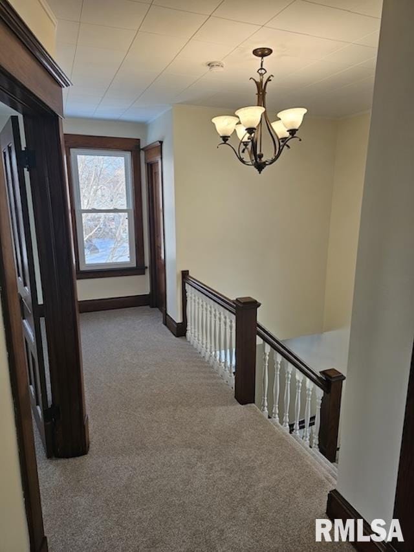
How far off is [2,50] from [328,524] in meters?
2.48

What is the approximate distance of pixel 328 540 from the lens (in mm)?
1749

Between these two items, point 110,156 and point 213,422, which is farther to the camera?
point 110,156

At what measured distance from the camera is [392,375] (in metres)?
1.47

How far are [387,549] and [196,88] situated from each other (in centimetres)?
348

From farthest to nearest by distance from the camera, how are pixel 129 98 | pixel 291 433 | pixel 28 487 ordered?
pixel 129 98 > pixel 291 433 > pixel 28 487

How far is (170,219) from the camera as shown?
4.23 m

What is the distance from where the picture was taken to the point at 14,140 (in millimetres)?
1934

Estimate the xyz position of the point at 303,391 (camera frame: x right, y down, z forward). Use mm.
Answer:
(1234, 1487, 4602)

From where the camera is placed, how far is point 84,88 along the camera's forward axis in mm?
3254

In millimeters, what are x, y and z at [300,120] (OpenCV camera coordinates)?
(650, -1079, 2490)

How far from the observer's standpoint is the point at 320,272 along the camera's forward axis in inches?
202

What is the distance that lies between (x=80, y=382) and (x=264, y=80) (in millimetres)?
2769

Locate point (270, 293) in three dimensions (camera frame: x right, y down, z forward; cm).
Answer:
(85, 24, 484)

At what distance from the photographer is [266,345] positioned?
2.92 metres

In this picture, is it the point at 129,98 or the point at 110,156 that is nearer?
the point at 129,98

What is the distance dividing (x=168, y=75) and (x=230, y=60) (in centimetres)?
58

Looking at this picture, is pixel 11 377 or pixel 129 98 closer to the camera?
pixel 11 377

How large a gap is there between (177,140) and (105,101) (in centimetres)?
84

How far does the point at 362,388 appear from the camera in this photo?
1.63 m

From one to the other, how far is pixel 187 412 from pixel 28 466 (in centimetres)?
156

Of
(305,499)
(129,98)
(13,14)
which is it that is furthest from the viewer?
(129,98)

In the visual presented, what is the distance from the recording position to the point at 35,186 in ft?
6.46
